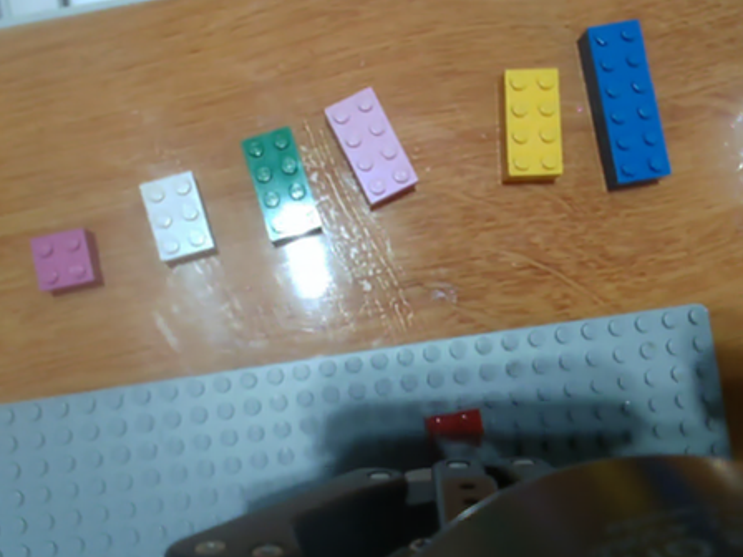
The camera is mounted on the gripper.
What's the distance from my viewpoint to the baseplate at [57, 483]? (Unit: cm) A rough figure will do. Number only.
22
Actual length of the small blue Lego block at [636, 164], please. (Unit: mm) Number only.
49
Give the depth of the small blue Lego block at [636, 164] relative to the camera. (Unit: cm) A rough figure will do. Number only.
22
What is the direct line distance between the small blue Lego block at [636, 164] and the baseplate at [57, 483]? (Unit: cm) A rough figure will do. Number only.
20
